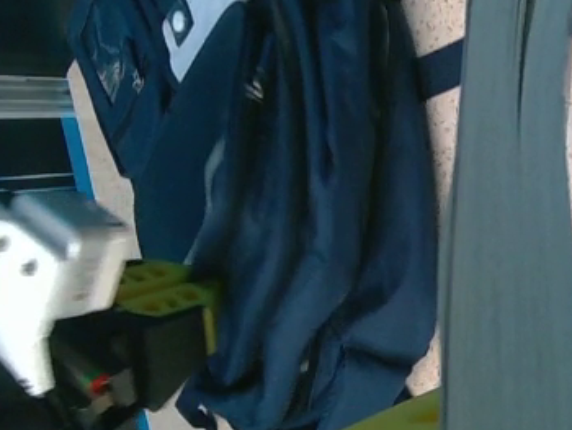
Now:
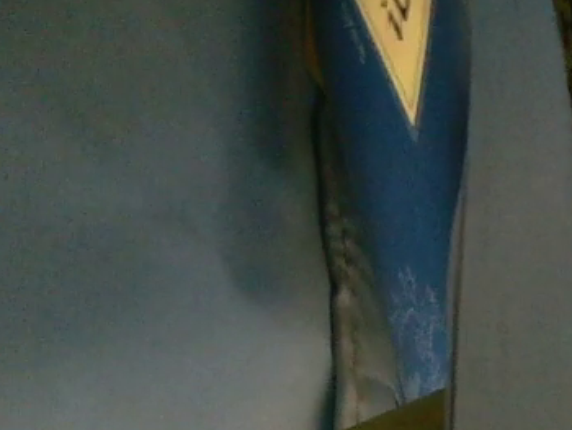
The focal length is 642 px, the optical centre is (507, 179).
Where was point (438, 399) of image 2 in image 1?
on the gripper
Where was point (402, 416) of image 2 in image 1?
on the gripper
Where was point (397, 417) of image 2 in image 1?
on the gripper
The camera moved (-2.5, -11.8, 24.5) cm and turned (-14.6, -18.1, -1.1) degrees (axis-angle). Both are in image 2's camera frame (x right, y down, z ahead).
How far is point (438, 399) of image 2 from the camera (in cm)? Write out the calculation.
Match in image 1: it moves with the camera, so can't triangulate
Estimated depth ≈ 8.3 cm
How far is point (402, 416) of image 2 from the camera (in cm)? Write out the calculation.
Match in image 1: it moves with the camera, so can't triangulate
Estimated depth ≈ 7.9 cm
